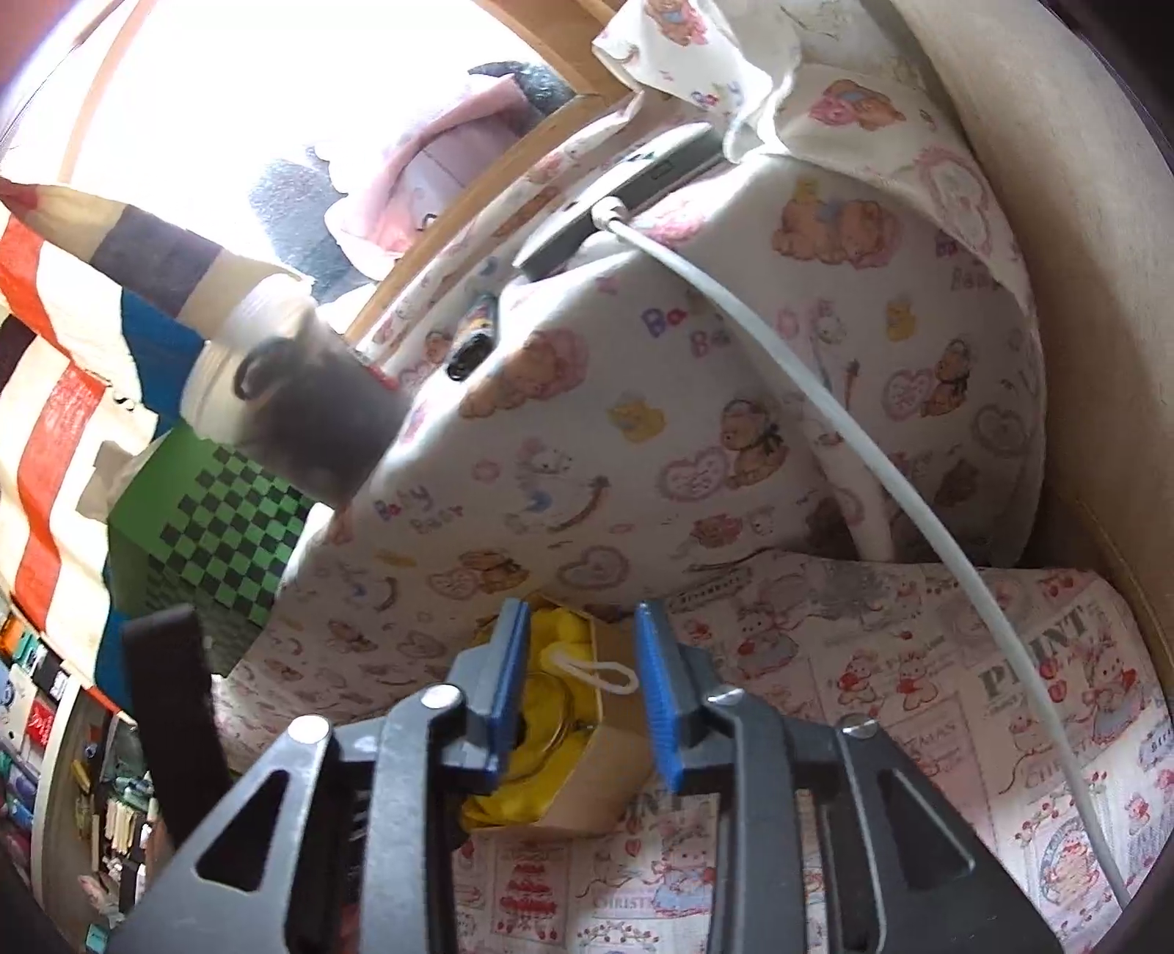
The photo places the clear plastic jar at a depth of 163 mm.
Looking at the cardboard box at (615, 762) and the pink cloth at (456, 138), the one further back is the pink cloth.
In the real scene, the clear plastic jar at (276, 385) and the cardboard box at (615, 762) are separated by 213 mm, point to point.
